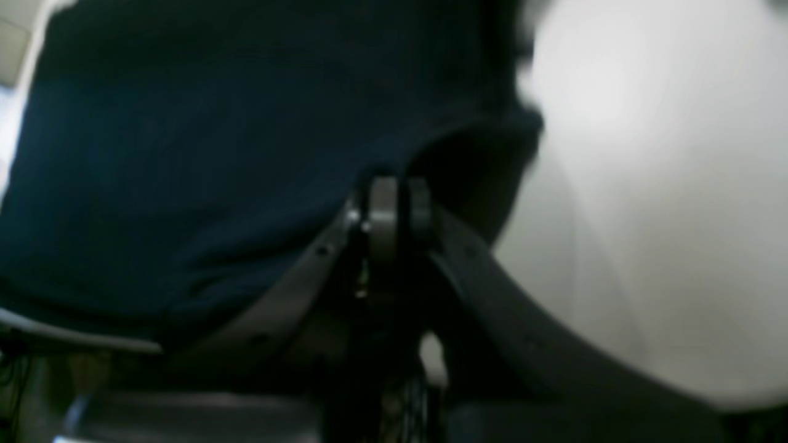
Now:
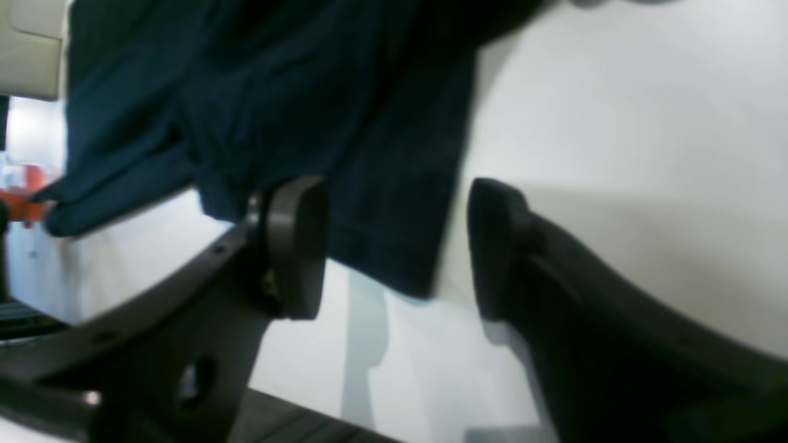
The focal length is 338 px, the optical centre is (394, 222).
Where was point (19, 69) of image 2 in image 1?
out of view
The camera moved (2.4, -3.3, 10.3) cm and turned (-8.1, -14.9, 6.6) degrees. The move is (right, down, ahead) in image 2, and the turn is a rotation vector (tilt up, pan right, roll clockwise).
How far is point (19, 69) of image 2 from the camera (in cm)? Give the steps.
Match in image 1: out of view, so can't triangulate
Estimated depth ≈ 52.9 cm
